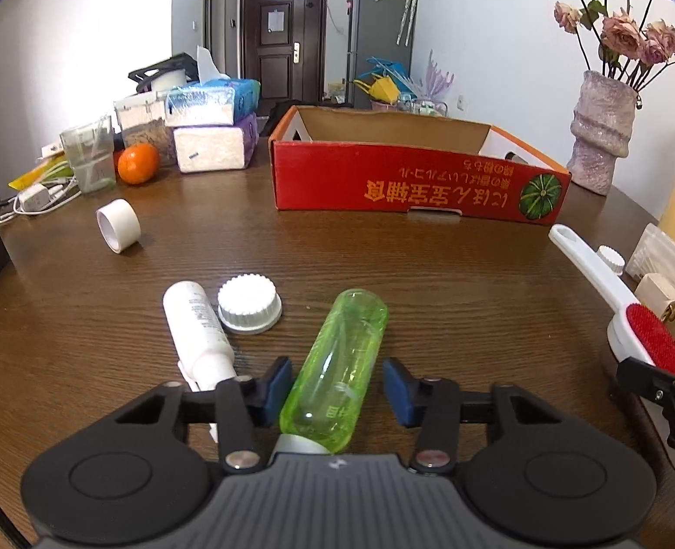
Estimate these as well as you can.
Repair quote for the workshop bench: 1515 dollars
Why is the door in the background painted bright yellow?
It isn't yellow; it's dark brown.
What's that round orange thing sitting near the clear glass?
It looks like an orange or mandarin.
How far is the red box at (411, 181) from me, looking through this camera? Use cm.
The red box at (411, 181) sits 29.9 centimetres from the camera.
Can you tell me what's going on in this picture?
A black robotic gripper is positioned around a bottle on a wooden table scattered with household items, including a box, tissues and a vase of flowers.
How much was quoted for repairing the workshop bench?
1515 dollars
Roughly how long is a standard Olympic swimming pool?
An Olympic swimming pool is 50 metres long.
